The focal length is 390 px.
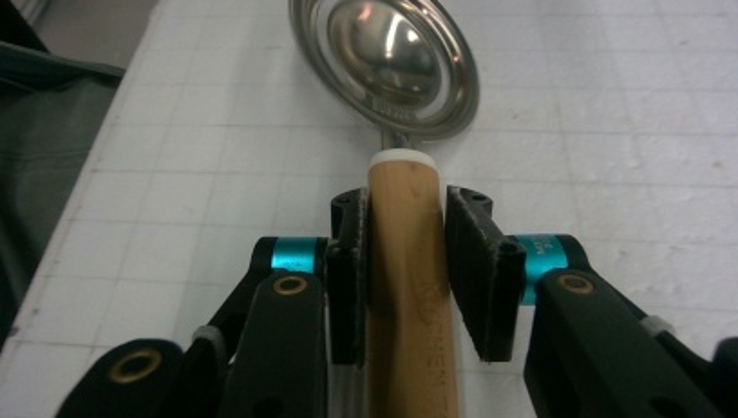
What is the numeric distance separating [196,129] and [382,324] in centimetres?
10.9

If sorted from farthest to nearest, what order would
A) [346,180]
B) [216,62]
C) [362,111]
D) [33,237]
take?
[33,237] → [216,62] → [346,180] → [362,111]

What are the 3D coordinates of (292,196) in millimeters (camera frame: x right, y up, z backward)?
(-26, 4, -131)

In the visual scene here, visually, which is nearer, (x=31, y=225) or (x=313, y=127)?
(x=313, y=127)

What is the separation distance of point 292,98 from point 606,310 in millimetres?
125

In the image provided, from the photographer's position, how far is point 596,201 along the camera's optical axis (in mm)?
124

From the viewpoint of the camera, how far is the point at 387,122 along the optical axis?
10.6cm

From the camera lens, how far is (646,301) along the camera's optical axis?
0.360 feet

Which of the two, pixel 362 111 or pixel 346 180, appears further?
pixel 346 180

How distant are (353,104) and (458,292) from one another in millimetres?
59

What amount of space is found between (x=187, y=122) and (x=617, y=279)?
15.4cm

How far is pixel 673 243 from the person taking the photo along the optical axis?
0.116 m

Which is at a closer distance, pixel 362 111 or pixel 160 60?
pixel 362 111

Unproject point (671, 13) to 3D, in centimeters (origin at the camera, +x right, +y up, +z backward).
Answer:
(12.2, 7.9, -15.8)

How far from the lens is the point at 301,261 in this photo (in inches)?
2.94

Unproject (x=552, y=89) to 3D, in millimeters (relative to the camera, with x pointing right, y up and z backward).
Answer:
(68, 44, -144)

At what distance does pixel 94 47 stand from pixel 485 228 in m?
1.366

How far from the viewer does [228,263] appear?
0.122 m

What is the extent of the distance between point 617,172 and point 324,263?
0.108 meters

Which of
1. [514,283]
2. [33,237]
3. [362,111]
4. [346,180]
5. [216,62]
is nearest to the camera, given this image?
[514,283]

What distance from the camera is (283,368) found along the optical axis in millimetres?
49

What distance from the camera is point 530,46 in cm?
15.4

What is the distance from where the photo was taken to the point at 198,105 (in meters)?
0.151
